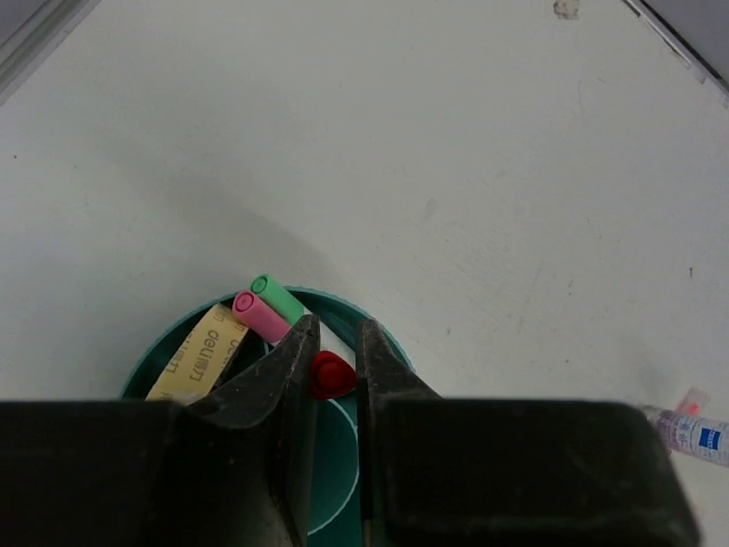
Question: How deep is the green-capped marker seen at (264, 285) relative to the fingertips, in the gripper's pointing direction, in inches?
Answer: Still 1.4 in.

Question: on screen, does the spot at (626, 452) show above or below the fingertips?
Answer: The spot at (626, 452) appears below the fingertips in the photo.

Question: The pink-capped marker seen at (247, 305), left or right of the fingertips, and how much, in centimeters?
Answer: It comes to 3.9 cm left.

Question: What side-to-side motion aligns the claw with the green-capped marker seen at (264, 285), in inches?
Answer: 1.3 in left.

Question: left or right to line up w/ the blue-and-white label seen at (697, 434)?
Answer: The blue-and-white label seen at (697, 434)? right.

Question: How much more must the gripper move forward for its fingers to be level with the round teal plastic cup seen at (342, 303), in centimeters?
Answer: Close to 4.6 cm.

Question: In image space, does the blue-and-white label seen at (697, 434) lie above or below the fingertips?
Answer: In the picture, the blue-and-white label seen at (697, 434) is below the fingertips.

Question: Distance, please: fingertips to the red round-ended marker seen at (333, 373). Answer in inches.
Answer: approx 1.2 in

